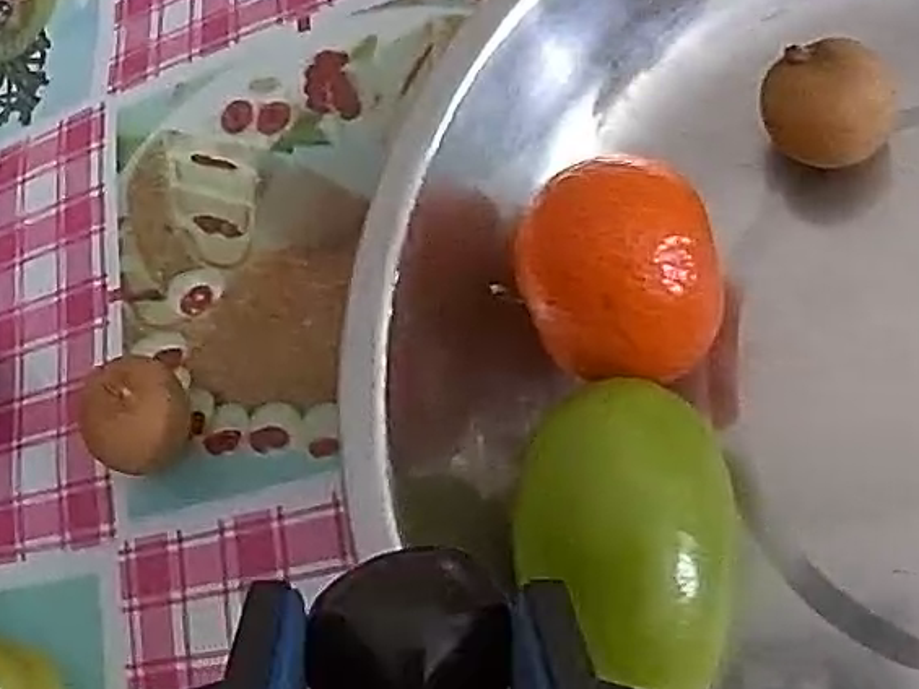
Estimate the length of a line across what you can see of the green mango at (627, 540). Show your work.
Real span ≈ 3.6 cm
Opposite edges: (513, 529), (735, 552)
Span in pixels = √((735 − 513)² + (552 − 529)²) = 223 px
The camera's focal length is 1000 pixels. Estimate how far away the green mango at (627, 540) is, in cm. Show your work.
Depth = focal length × real span ÷ span in pixels = 1000 × 3.6 ÷ 223 = 16.1 cm
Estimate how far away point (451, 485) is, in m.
0.171
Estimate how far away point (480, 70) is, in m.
0.185
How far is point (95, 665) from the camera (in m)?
0.208
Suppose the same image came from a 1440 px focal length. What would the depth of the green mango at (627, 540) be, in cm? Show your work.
Depth = focal length × real span ÷ span in pixels = 1440 × 3.6 ÷ 223 = 23.2 cm
